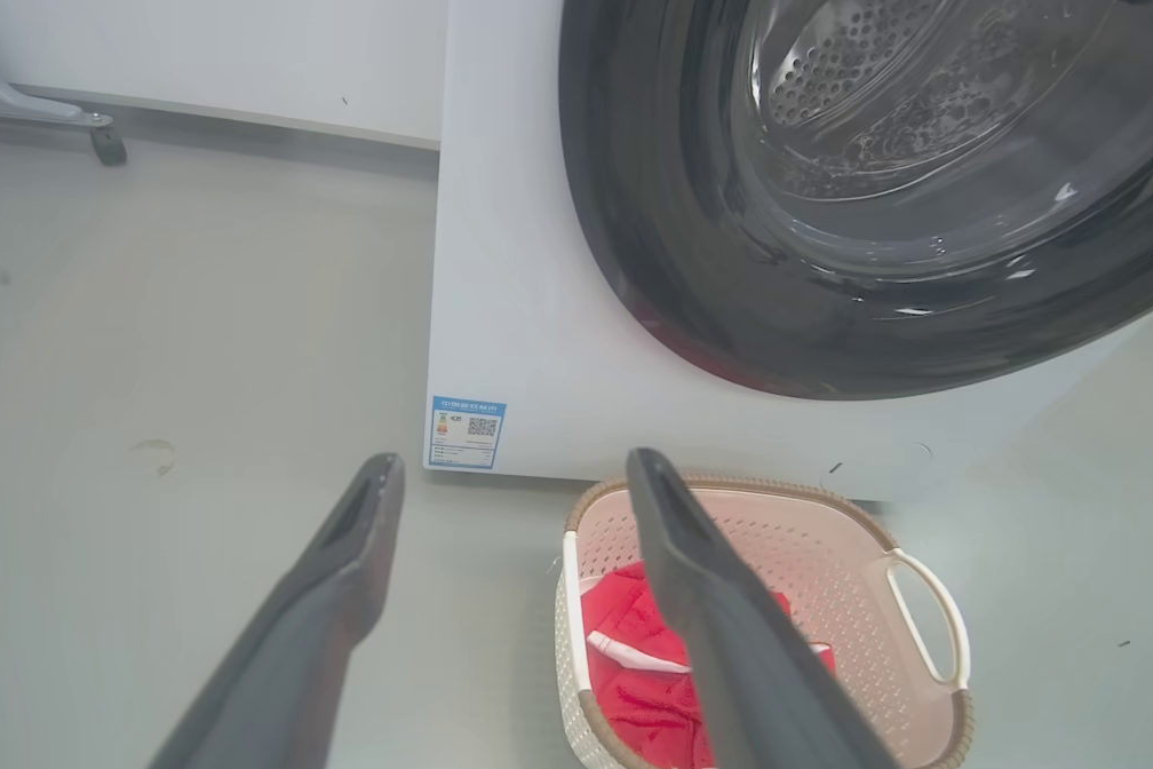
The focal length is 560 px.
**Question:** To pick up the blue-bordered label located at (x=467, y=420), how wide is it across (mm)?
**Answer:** about 66 mm

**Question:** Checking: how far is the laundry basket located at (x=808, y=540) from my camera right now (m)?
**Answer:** about 0.533 m

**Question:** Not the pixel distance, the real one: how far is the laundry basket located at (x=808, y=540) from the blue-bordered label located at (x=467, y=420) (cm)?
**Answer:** about 34.5 cm

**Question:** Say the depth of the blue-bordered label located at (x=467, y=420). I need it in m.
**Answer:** about 0.535 m

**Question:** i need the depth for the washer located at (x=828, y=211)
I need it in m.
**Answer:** about 0.376 m

